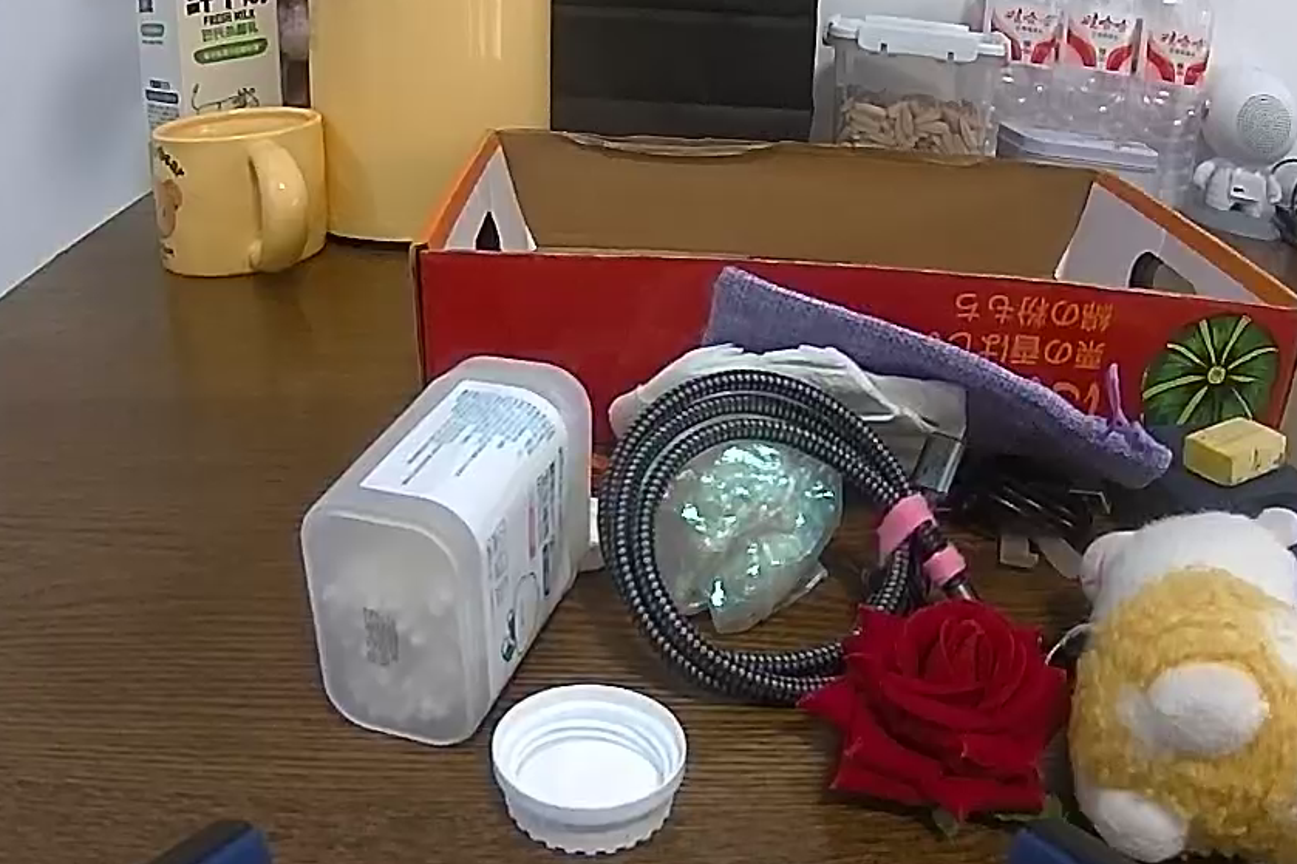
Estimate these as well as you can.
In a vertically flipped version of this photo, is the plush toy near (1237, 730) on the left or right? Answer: Right
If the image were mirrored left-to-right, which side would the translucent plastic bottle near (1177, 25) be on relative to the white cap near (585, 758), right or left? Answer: Left
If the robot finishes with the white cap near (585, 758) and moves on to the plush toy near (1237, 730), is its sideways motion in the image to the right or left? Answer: Right
